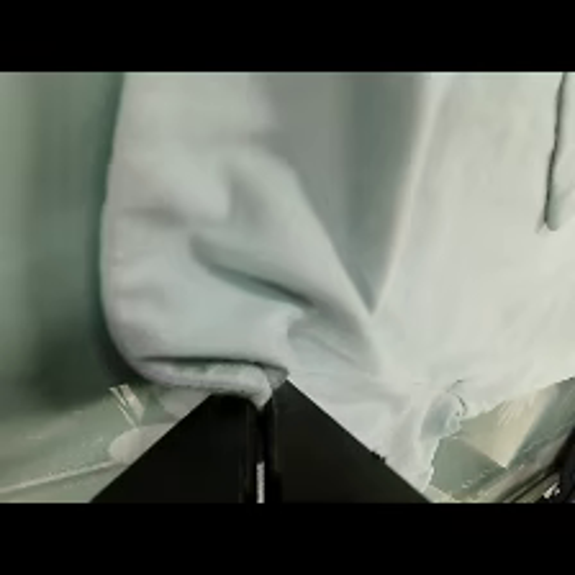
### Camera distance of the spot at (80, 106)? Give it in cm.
Around 10.9 centimetres.

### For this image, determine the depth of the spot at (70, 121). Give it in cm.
Its depth is about 11.0 centimetres.

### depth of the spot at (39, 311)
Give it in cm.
Roughly 12.5 centimetres from the viewpoint.

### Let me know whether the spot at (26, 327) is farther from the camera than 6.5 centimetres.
yes

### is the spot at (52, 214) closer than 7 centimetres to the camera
no

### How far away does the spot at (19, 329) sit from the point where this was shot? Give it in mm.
It's roughly 123 millimetres from the lens.

